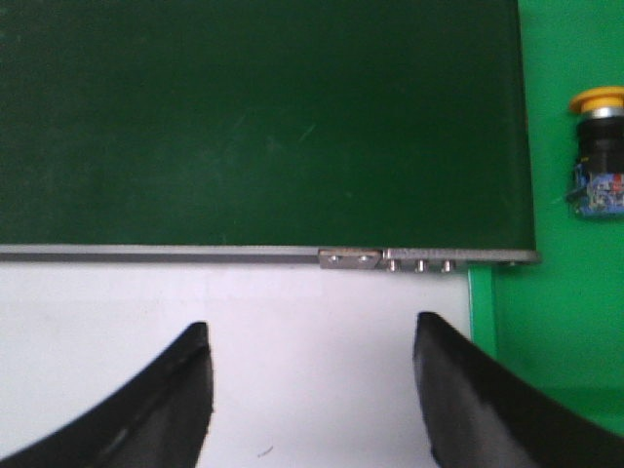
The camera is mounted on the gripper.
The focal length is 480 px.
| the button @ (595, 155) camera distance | 0.283 m |
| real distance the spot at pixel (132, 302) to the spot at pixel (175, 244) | 0.063 m |
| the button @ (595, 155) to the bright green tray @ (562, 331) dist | 0.105 m |
